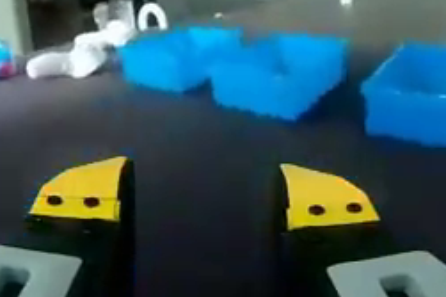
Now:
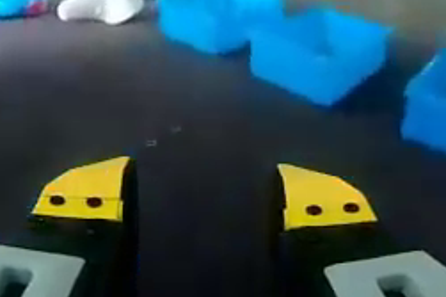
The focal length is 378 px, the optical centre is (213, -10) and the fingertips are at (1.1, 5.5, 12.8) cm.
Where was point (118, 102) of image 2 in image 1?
[91, 145]
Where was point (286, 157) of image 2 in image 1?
[281, 161]
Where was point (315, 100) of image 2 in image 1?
[280, 117]
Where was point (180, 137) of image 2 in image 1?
[157, 167]
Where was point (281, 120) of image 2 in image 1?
[250, 139]
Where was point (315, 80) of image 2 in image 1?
[277, 100]
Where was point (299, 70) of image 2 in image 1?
[260, 92]
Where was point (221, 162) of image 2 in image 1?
[196, 183]
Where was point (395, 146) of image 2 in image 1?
[360, 143]
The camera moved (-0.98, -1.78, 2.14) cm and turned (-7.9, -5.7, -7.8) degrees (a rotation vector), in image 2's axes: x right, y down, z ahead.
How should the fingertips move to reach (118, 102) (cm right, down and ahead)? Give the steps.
In image 1: (91, 145)
Lens distortion: too large to triangulate
Depth: about 34.8 cm
Right of the camera: about -9.3 cm
Down from the camera: about 10.9 cm
From the fingertips = (right, down, depth) - fingertips = (-9.3, 10.9, 34.8) - (1.1, 5.5, 12.8) = (-10.4, 5.4, 22.0) cm
If I closed now, would that point be between the fingertips? no
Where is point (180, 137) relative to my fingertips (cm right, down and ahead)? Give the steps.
In image 1: (157, 167)
Lens distortion: too large to triangulate
Depth: about 29.9 cm
Right of the camera: about -2.8 cm
Down from the camera: about 12.4 cm
From the fingertips = (right, down, depth) - fingertips = (-2.8, 12.4, 29.9) - (1.1, 5.5, 12.8) = (-3.9, 6.9, 17.1) cm
If I closed now, would that point be between the fingertips? no
